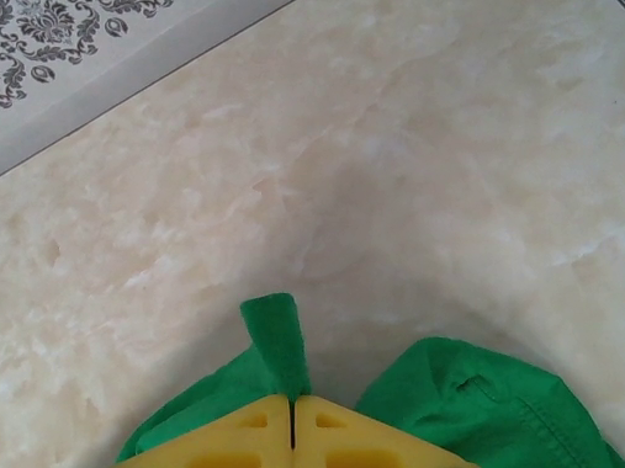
### The stitched hem at 533,431 — depth?
a) 11 centimetres
b) 21 centimetres
b) 21 centimetres

### distance from camera to the wall at 41,25?
a) 138 centimetres
b) 48 centimetres
c) 28 centimetres
d) 81 centimetres
c) 28 centimetres

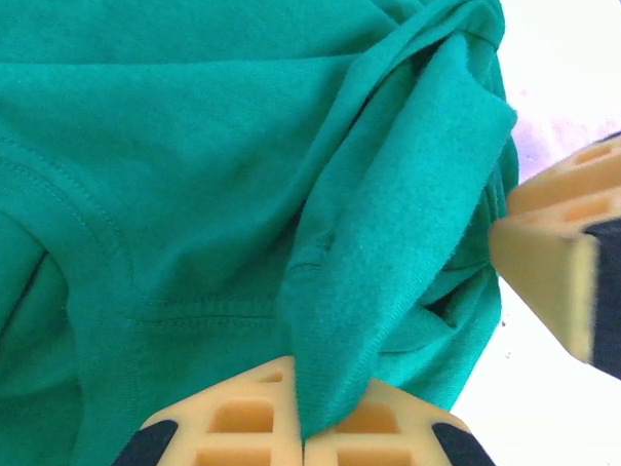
### The shirt at 390,229 — depth?
a) 14 centimetres
b) 8 centimetres
b) 8 centimetres

### distance from camera to the point at 540,28?
a) 17 centimetres
b) 35 centimetres
b) 35 centimetres

